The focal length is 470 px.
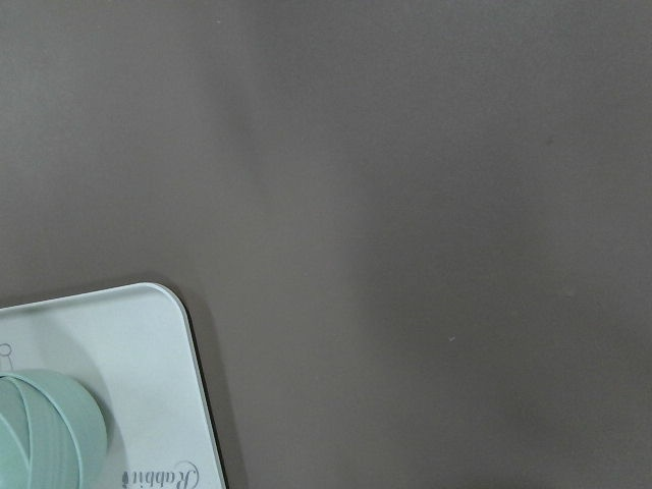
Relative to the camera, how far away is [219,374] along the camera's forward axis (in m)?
0.380

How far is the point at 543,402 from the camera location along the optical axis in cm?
30.1

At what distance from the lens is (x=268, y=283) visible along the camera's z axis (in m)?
0.356

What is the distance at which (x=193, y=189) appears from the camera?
36.8 centimetres

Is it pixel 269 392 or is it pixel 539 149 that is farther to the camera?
pixel 269 392

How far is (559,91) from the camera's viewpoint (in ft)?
0.910

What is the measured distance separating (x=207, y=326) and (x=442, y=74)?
0.838ft

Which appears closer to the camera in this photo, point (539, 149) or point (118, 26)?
point (539, 149)

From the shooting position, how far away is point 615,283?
280mm

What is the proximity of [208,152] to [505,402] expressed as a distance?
276mm

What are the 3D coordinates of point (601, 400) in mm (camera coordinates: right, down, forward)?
(169, 97, 290)

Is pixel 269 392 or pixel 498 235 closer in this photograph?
pixel 498 235

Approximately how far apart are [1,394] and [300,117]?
0.994 ft

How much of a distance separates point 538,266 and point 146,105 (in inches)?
12.26

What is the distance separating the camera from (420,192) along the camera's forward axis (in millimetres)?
311

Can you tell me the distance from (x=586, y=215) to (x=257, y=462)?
0.301 m

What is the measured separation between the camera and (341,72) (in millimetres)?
319

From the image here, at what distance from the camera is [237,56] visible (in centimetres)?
34.2

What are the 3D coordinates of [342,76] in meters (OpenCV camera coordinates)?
(0.010, -0.112, 0.319)

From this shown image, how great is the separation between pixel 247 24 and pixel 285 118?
7.3cm

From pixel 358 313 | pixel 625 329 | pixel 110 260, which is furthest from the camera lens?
pixel 110 260

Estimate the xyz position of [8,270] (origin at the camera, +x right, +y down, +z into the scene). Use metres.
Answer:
(-0.302, 0.026, 0.445)

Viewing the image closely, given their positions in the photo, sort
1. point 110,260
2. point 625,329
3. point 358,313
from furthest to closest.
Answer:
point 110,260
point 358,313
point 625,329
